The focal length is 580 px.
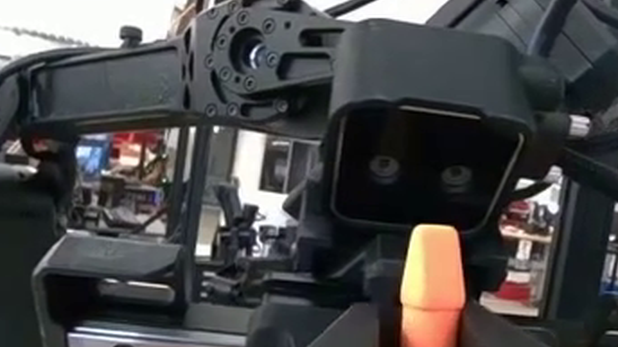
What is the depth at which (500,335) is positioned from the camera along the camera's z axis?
0.085 m

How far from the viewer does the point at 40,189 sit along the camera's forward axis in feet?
1.220

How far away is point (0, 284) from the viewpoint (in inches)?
14.25

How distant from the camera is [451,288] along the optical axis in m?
0.097

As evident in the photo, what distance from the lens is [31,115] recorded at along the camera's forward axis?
35.4 centimetres

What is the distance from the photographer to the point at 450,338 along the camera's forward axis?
0.096 meters

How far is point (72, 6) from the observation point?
505.0 cm

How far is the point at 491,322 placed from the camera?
90 millimetres

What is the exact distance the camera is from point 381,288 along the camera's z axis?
0.156m
